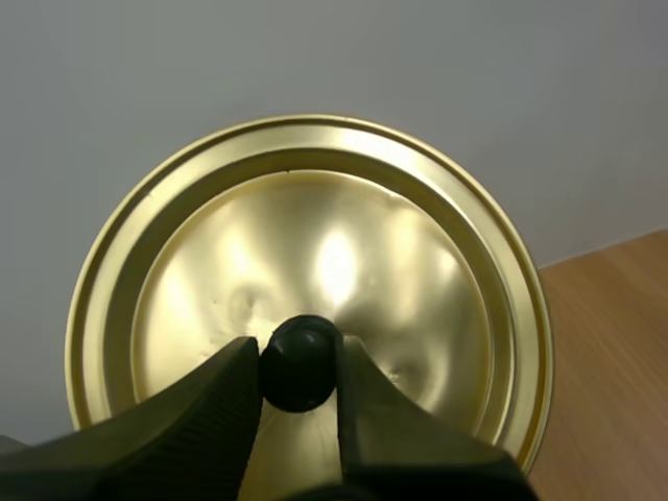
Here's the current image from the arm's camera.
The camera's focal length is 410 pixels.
[request] Which is closer to the camera if you compare the spot at column 259, row 73 and the spot at column 610, row 58? Reply in plain English.
[reply] Pretty sure it's the spot at column 259, row 73.
[request] Give me the depth of the spot at column 436, row 402. Reply in plain English.
[reply] Looks like 6.3 in.
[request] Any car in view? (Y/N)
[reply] N
